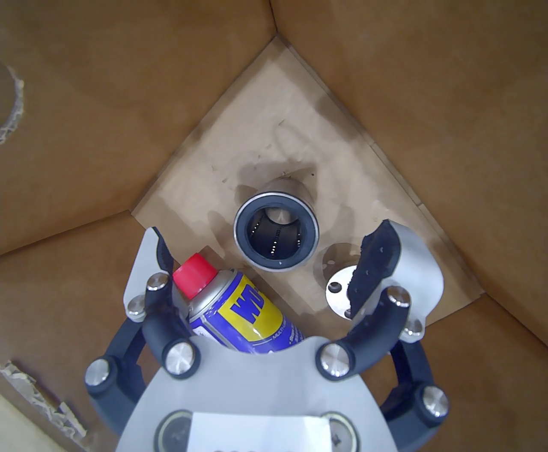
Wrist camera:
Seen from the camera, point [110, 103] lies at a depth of 95 mm.
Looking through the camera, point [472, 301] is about 178 mm away.
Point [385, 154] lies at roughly 156 mm from the camera.
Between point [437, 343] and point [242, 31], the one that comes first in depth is point [242, 31].
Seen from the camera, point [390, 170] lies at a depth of 160 mm.
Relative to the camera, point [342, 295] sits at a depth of 174 mm.
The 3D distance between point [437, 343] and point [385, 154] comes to 180 mm.
